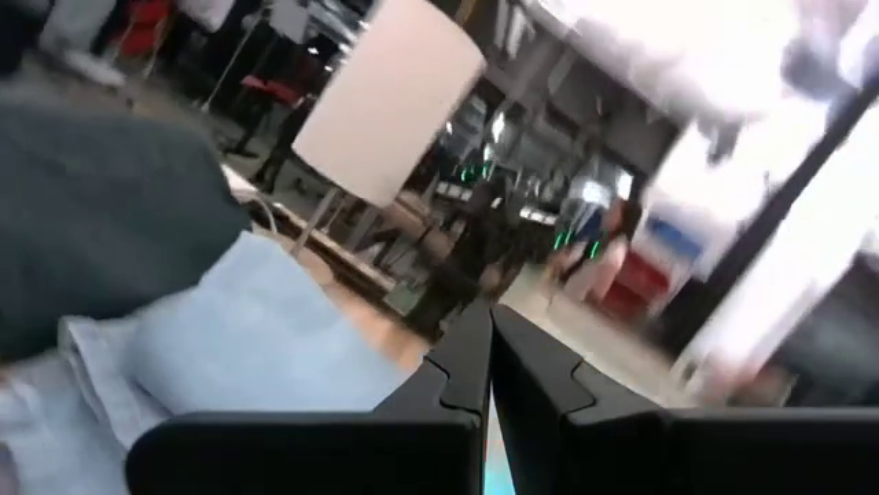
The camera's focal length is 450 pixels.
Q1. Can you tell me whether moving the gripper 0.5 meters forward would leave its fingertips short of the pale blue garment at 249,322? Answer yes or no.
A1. no

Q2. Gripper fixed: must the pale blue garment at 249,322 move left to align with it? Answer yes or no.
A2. no

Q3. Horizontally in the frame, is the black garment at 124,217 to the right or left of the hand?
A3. left

